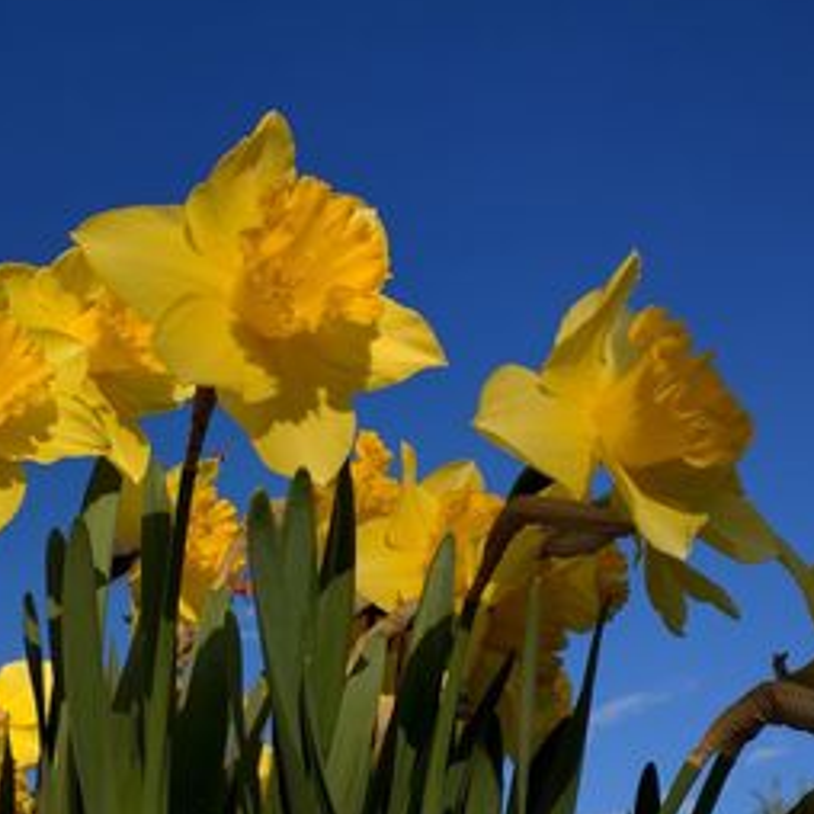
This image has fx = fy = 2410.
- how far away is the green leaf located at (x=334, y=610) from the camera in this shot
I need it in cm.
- 61.0 cm
